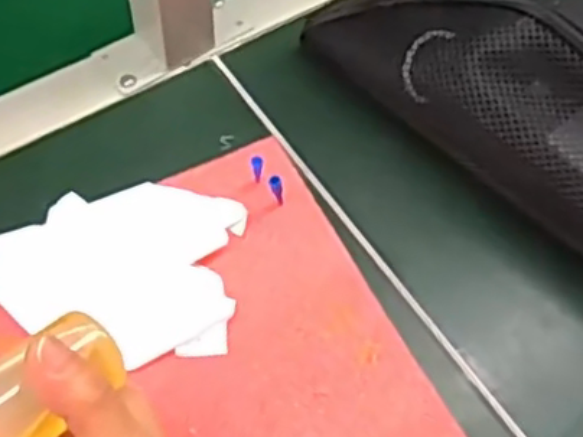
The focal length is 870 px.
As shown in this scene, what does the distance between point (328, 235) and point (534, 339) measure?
0.405 feet

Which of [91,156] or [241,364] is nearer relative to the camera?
[241,364]

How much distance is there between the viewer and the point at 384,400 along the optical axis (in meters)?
0.428

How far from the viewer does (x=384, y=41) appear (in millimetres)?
518

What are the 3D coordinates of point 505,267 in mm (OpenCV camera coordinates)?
(120, 27, 484)

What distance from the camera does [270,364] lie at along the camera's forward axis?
437 mm

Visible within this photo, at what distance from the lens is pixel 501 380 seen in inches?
17.73

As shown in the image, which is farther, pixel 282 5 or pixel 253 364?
pixel 282 5

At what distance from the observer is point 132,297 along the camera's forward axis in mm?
449

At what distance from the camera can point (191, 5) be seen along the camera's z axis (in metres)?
0.507

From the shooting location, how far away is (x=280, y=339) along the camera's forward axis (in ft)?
1.454

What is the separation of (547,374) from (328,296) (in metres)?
0.121

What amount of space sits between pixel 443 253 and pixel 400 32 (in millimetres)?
134

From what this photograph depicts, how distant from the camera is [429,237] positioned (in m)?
0.493

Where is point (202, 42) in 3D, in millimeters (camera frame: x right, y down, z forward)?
(-55, -110, 543)

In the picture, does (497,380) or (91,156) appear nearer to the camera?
(497,380)

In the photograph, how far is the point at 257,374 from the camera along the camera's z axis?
43.5cm

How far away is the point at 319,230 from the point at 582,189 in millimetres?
139

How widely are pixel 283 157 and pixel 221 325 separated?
0.363ft

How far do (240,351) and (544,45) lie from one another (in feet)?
0.744

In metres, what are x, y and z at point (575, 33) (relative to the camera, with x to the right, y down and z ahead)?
(0.148, -0.096, 0.448)

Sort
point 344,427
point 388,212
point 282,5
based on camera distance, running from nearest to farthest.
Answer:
point 344,427, point 388,212, point 282,5

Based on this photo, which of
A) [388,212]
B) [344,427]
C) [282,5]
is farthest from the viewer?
[282,5]
